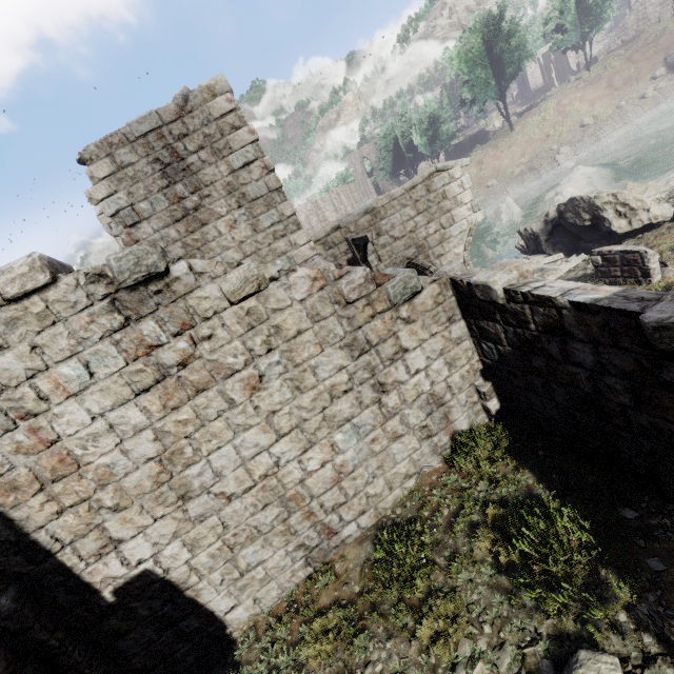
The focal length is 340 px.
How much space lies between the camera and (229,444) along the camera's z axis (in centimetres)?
561

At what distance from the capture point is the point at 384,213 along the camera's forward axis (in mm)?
11273

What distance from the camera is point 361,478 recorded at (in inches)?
257

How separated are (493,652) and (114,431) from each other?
5.92 m

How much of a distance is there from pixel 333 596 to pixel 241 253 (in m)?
8.39

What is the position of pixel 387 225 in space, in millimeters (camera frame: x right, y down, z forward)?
(1692, -3758, 11398)

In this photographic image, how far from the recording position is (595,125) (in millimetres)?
33500

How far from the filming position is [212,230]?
941cm

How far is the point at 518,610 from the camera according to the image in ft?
14.5

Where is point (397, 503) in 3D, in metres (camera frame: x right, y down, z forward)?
(1.22, 3.36, 6.79)

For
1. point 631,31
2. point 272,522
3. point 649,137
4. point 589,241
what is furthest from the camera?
point 631,31

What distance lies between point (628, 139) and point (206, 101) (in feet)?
123

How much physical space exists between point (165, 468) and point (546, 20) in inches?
2354

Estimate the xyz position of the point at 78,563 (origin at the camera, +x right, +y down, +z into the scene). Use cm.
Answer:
(-398, 349, 519)

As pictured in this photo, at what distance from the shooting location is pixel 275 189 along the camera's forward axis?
941 cm

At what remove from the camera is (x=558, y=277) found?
11.3 metres

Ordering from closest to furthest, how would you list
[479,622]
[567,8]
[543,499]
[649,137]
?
1. [479,622]
2. [543,499]
3. [649,137]
4. [567,8]

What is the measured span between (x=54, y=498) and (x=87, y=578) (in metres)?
1.46

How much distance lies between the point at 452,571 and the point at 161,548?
15.3 feet

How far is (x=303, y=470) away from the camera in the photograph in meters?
6.10

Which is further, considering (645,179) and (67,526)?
(645,179)

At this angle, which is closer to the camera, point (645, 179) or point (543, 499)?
point (543, 499)

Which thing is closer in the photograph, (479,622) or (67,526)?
(479,622)
